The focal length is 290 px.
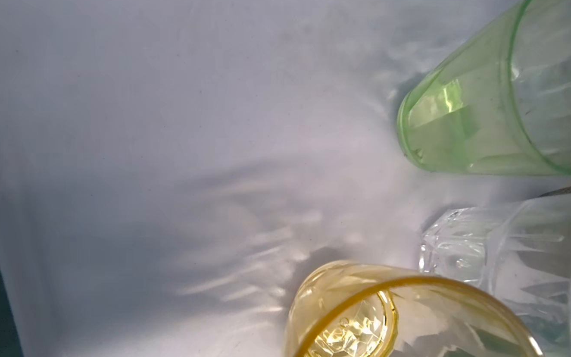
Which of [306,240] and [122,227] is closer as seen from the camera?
[122,227]

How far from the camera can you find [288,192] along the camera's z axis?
16.6 centimetres

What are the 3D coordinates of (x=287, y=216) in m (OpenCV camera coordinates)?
(0.001, 0.021, 0.165)

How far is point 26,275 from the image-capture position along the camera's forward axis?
128mm

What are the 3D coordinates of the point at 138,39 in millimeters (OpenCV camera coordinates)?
(-74, -63, 150)

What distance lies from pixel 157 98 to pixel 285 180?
0.077m

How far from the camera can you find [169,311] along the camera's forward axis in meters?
0.145

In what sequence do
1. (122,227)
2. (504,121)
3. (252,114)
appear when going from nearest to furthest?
(504,121) < (122,227) < (252,114)

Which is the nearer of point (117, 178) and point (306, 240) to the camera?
point (117, 178)

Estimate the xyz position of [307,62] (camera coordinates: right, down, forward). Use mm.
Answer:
(12, -60, 174)

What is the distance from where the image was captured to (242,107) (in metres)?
0.162

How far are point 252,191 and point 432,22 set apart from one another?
6.07 inches

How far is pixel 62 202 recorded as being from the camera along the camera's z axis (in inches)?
5.33

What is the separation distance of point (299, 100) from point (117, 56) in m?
0.095

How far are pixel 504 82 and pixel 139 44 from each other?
0.532ft

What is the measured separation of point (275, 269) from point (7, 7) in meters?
0.171

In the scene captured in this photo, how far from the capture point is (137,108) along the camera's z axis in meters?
0.148

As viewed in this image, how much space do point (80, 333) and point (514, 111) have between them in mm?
212

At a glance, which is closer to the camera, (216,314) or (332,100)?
(216,314)

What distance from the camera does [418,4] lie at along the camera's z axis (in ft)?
0.645

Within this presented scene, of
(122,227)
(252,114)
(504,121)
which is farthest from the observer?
(252,114)

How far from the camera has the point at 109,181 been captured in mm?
142

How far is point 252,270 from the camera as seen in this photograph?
158 millimetres
